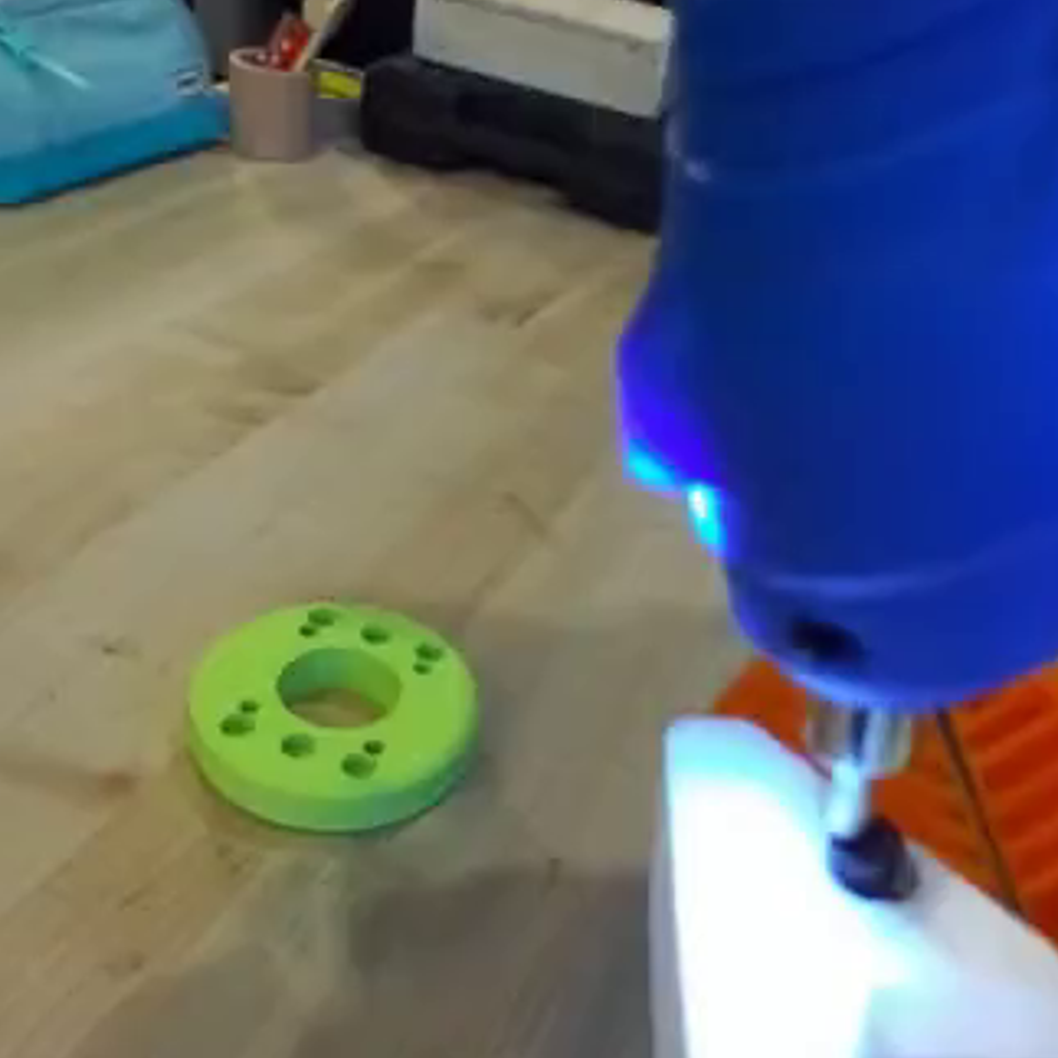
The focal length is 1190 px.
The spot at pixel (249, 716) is 0.7 inches above the table.
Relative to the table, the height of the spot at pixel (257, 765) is 0.7 inches.
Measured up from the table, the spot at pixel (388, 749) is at 0.8 inches.
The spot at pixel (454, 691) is 0.8 inches above the table.
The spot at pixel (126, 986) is 0.0 inches above the table.
